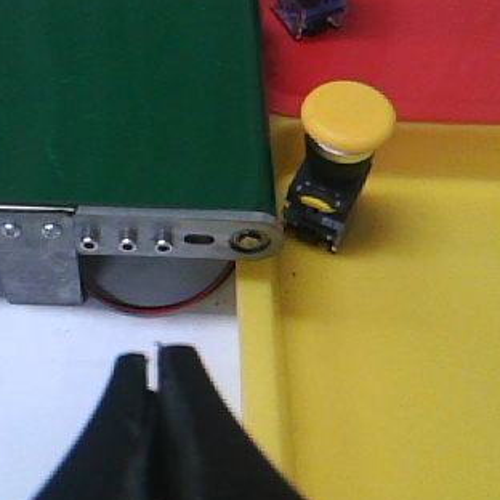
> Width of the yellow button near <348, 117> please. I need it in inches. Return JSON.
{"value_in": 1.5}
